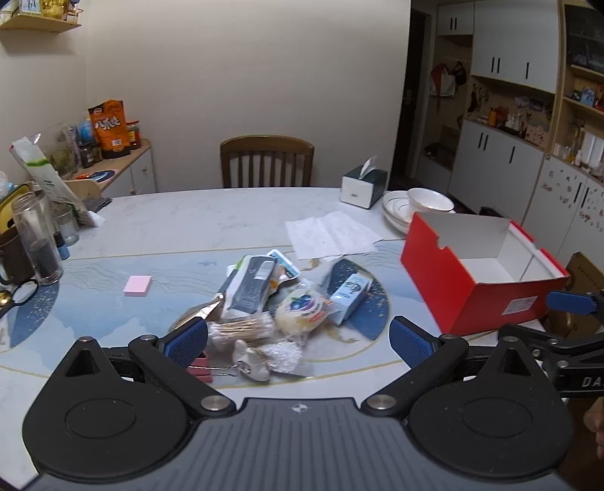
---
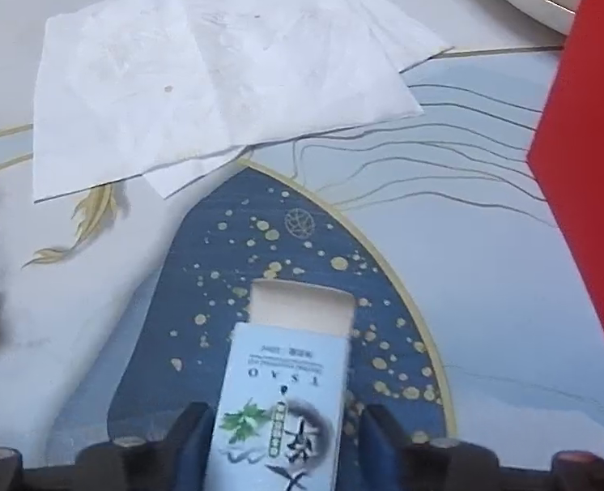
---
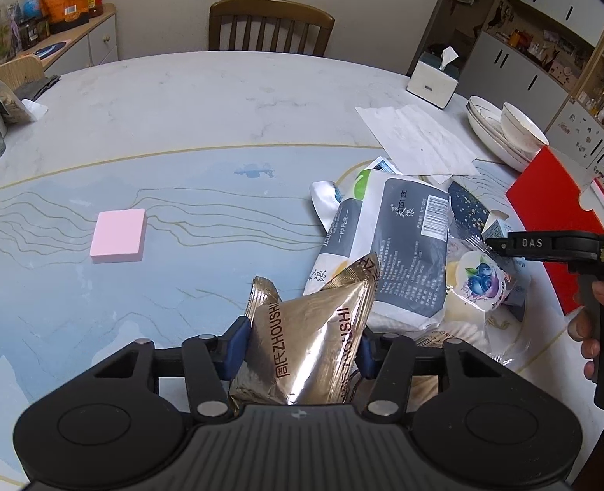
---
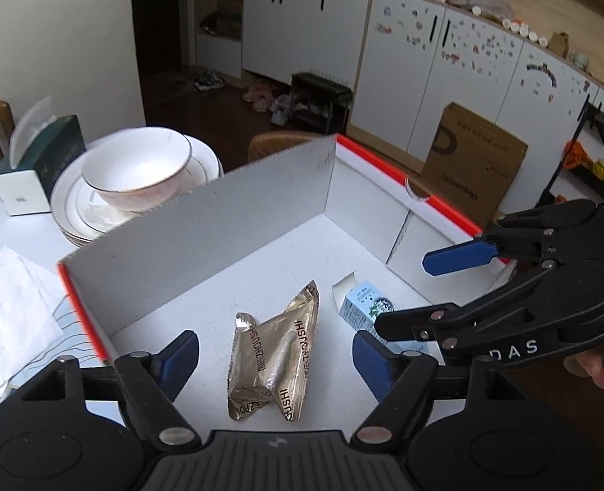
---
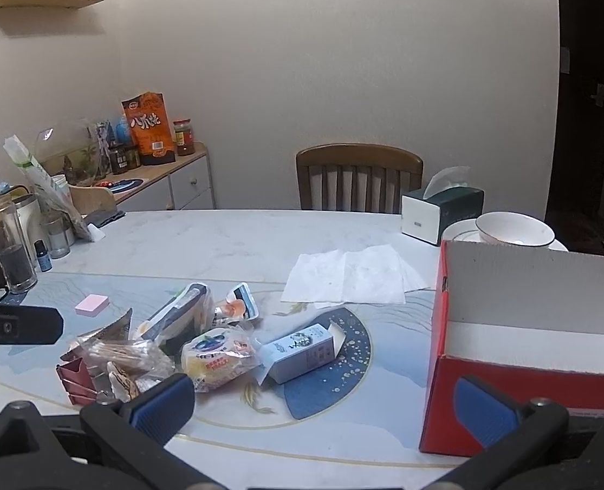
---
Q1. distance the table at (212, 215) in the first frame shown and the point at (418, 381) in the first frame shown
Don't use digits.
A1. Six hundred forty-six millimetres

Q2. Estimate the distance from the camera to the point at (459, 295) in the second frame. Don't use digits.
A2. Two hundred three millimetres

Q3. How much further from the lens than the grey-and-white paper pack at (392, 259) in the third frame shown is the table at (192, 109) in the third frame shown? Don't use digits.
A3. One hundred twenty-nine millimetres

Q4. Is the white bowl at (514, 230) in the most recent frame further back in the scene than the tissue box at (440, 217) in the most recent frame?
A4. Nope

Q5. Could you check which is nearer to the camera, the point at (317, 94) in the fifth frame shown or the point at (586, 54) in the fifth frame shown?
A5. The point at (317, 94) in the fifth frame shown

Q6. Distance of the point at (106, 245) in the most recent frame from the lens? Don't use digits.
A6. Seven hundred ninety-eight millimetres

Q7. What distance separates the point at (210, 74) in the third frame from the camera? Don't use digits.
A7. Three hundred seventy-five millimetres

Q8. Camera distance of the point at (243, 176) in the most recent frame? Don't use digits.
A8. One thousand five hundred fifty-nine millimetres

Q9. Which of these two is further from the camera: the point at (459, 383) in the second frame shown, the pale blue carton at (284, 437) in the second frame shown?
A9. The point at (459, 383) in the second frame shown

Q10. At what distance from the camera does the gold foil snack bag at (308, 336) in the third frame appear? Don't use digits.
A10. One hundred sixteen millimetres

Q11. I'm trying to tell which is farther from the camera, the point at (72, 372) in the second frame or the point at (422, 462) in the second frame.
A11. The point at (72, 372) in the second frame

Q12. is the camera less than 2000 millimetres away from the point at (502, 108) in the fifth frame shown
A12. Yep

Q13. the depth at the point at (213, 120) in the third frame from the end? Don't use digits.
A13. Three hundred five millimetres

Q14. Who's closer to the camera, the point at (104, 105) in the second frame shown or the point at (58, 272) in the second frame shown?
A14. The point at (58, 272) in the second frame shown

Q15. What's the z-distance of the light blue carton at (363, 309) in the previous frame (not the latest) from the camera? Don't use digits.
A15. Two hundred eighty-three millimetres

